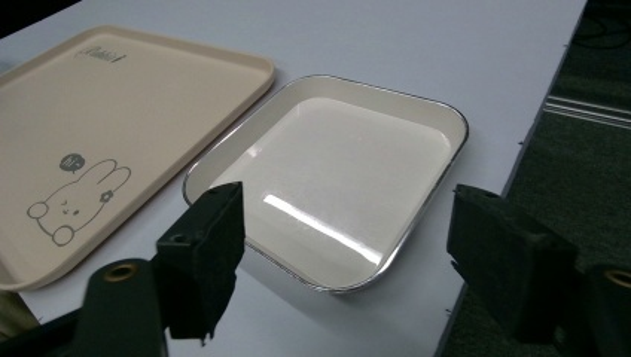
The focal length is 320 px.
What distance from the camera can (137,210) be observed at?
0.776 ft

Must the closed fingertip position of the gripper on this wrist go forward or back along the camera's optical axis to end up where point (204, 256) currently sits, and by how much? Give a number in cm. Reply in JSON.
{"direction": "back", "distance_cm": 4.2}

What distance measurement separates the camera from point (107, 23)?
52.5 centimetres

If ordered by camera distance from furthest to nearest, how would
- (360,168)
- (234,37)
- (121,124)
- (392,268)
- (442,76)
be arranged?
(234,37), (121,124), (442,76), (360,168), (392,268)

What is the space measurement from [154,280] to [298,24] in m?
0.377

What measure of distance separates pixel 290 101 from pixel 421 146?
115 millimetres

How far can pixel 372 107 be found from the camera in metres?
0.253

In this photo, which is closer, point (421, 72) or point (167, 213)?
point (167, 213)

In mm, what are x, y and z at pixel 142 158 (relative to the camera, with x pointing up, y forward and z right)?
(17, 270, -145)

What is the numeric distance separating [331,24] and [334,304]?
1.021 ft

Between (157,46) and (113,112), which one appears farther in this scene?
(157,46)

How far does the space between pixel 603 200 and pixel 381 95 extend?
3.041 feet

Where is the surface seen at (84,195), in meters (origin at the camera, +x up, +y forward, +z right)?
(-0.014, 0.255, -0.183)

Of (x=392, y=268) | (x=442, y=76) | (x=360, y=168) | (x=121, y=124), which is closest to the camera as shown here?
(x=392, y=268)

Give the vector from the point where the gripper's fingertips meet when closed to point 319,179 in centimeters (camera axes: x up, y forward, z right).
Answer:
(0.6, 10.9, -0.6)

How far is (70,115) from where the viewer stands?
1.131 feet

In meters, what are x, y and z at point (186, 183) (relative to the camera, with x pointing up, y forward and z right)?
(-0.004, 0.217, -0.086)

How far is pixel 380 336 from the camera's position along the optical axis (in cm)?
15.3

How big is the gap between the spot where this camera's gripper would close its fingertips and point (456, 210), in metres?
0.037

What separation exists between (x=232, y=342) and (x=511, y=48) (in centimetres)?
30.7

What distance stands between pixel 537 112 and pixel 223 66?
290mm

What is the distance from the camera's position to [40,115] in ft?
1.176

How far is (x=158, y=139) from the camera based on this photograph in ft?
0.928

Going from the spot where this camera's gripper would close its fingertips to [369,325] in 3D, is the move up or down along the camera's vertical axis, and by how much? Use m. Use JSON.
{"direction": "down", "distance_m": 0.065}

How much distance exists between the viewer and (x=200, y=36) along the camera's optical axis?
417 millimetres

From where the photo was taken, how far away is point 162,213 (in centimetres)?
23.0

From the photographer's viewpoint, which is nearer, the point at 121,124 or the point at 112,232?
the point at 112,232
